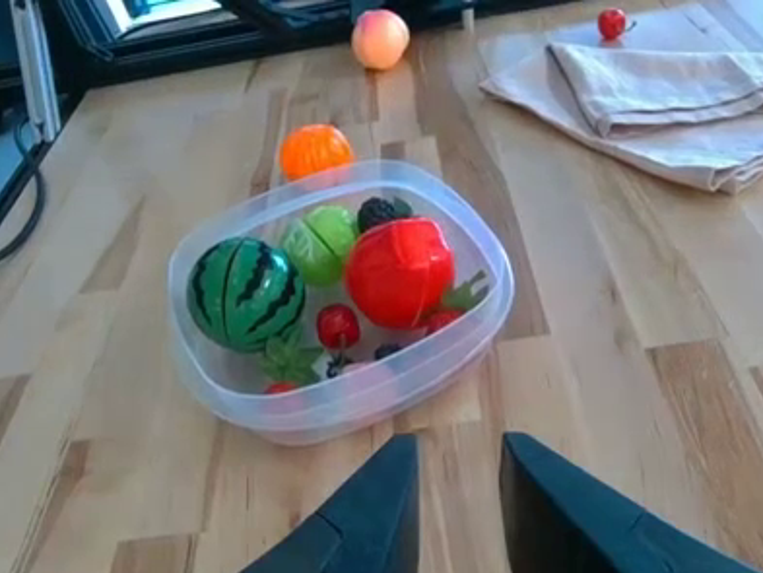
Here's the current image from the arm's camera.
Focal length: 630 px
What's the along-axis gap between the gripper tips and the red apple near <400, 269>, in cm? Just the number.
20.3
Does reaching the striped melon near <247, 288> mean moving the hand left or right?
left
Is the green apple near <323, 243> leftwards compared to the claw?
Yes
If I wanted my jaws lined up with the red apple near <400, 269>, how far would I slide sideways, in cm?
left by 1.5
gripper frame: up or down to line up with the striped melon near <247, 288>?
down
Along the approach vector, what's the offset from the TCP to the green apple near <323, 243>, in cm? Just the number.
23.0
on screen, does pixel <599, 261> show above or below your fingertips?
Above
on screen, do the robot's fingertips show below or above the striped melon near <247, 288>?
Below
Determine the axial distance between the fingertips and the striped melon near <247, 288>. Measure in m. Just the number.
0.199
